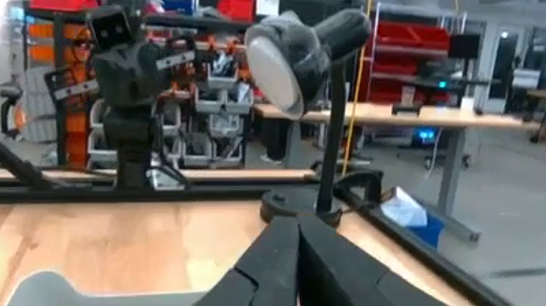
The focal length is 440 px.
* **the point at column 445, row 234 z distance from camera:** 2939 millimetres
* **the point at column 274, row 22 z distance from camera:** 553 millimetres
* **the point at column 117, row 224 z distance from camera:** 616 millimetres
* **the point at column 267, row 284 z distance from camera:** 68 millimetres
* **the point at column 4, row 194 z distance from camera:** 649 millimetres
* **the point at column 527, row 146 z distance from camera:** 5750 millimetres
